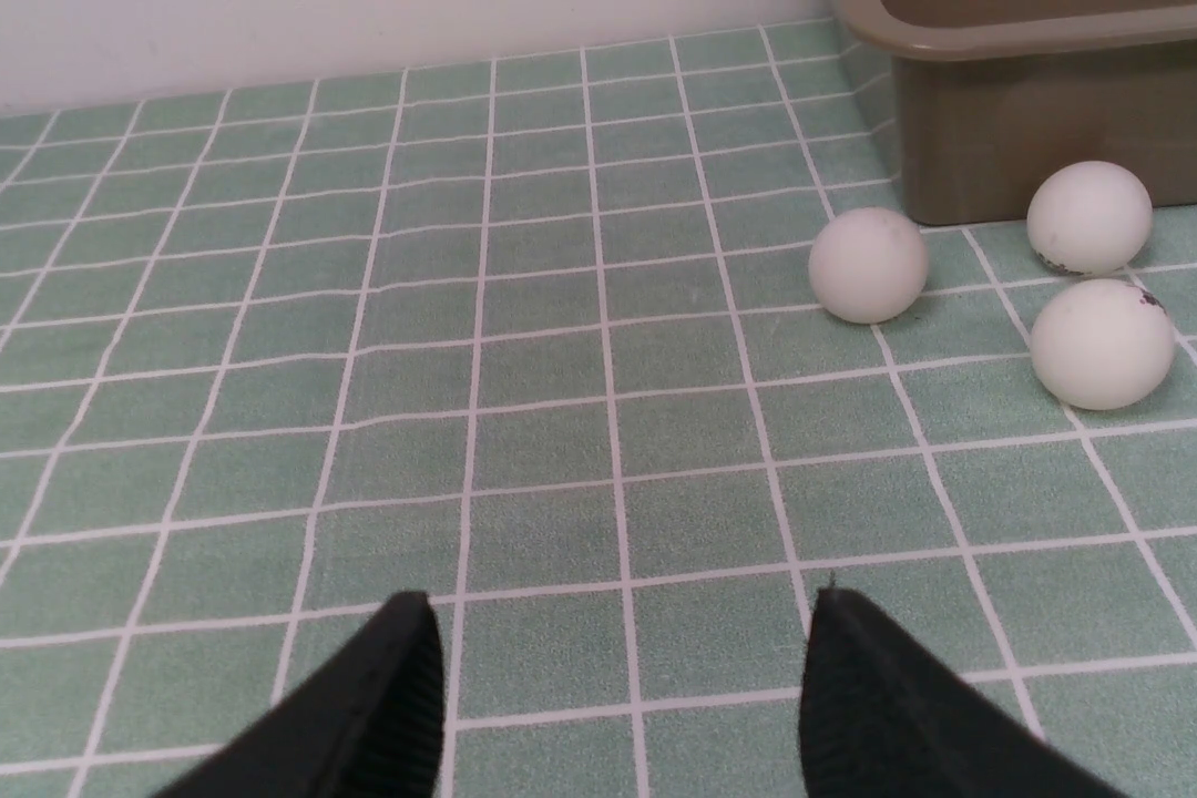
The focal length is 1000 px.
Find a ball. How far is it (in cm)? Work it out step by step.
Pixel: (869, 247)
Endpoints: (808, 265), (928, 265)
Size in the image = 928 - 808 = 120 px
Real size: about 3.9 cm
Depth = focal length * real size / size in the image = 1000 * 3.9 / 120 = 32.5 cm
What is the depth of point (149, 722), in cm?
26.2
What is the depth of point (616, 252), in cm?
39.9
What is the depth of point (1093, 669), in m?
0.25
